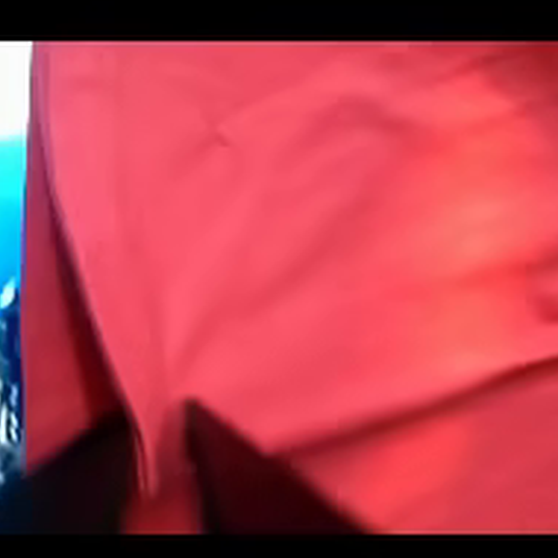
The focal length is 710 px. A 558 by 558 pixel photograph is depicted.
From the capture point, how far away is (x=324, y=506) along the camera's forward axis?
108 mm

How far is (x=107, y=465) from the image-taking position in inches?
4.77

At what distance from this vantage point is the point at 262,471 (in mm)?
120

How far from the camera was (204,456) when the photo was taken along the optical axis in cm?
12.6

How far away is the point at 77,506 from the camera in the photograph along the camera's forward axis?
105mm

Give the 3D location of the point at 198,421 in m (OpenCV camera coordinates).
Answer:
(-0.017, 0.029, 0.144)

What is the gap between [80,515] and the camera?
10.3 cm

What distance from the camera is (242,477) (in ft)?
0.384

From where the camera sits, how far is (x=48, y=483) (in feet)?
0.368

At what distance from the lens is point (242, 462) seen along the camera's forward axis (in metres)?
0.123

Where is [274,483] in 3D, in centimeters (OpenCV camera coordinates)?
(-0.1, 3.4, 11.5)
